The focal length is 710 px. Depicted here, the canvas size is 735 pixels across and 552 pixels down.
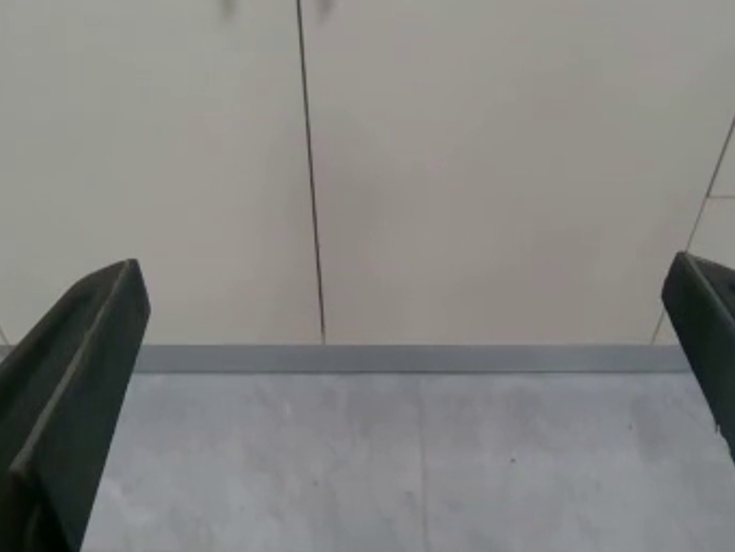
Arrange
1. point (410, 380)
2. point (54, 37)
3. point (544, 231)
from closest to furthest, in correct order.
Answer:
1. point (54, 37)
2. point (544, 231)
3. point (410, 380)

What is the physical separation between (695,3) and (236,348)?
68.0 cm

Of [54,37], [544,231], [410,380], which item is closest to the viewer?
[54,37]

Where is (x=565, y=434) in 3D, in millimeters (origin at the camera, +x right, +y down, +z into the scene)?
(266, 214, 940)

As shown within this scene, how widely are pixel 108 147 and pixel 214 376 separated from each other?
420 millimetres

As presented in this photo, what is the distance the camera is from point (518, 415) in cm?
96.8

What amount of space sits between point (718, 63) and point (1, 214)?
29.44 inches

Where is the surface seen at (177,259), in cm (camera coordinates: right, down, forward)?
(-22.1, -1.8, 81.6)

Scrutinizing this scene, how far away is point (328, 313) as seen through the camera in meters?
0.874

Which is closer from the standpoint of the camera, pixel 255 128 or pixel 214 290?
pixel 255 128

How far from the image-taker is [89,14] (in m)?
0.625

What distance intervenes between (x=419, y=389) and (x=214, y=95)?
0.517 meters

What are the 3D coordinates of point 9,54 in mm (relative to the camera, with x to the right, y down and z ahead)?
(-331, -204, 651)

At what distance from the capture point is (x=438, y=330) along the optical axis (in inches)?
35.12

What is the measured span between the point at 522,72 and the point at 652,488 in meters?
0.545

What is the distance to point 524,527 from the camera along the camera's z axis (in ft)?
2.749

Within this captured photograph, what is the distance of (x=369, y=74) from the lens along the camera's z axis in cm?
66.3

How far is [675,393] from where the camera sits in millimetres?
981

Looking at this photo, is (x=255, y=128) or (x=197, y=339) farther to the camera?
(x=197, y=339)

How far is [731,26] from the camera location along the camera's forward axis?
633 mm

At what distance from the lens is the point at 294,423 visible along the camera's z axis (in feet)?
3.153

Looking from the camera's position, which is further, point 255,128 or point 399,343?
point 399,343

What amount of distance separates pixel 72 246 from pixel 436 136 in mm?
430
